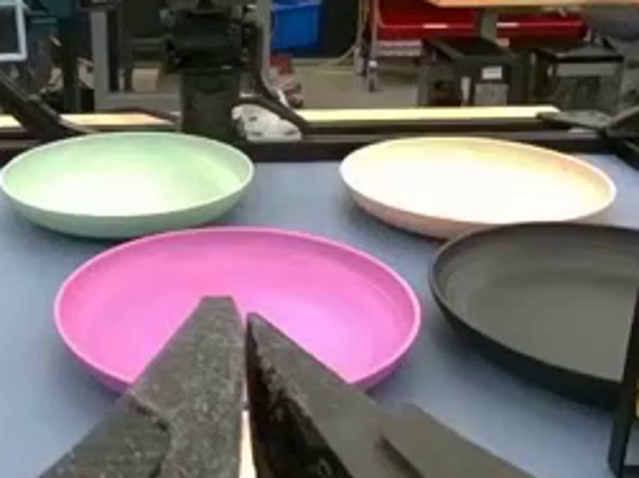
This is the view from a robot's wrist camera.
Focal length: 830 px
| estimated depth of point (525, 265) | 52.6 cm |
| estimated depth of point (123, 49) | 245.8 cm |
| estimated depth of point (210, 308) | 10.3 cm |
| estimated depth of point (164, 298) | 47.2 cm |
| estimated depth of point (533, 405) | 41.5 cm |
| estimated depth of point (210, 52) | 68.2 cm |
